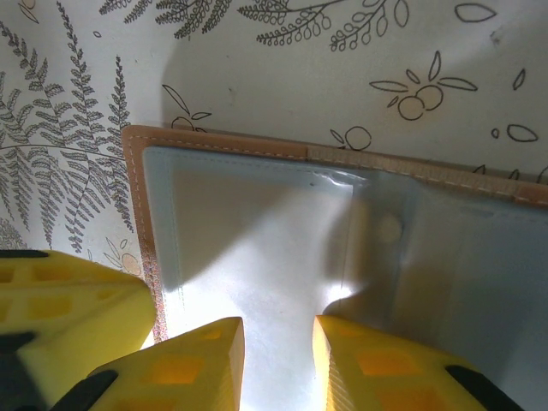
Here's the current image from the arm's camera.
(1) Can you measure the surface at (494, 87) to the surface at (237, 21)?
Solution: 6 centimetres
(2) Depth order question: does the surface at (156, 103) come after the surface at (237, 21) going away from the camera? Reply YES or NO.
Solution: YES
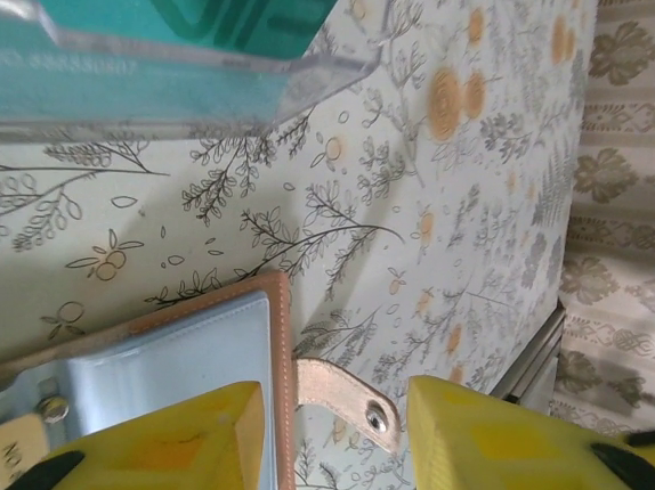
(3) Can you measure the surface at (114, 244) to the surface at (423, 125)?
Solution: 17 centimetres
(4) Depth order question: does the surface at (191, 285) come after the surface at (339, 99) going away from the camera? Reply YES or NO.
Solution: NO
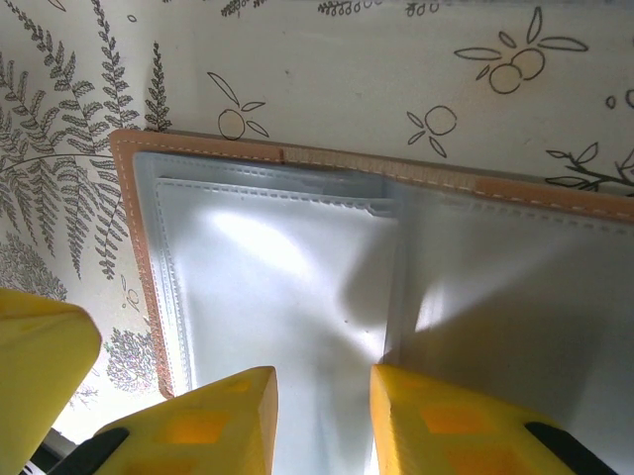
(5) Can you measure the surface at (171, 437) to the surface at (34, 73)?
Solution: 13 centimetres
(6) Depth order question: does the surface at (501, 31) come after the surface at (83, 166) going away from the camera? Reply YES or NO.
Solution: NO
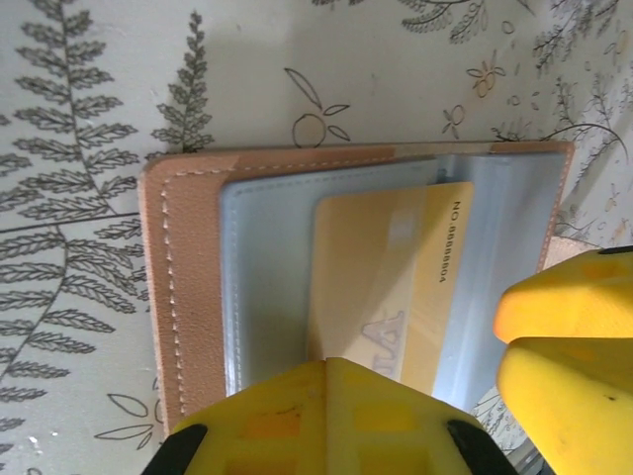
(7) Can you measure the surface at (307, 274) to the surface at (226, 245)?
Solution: 2 centimetres
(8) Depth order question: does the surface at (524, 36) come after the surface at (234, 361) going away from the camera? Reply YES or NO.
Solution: YES
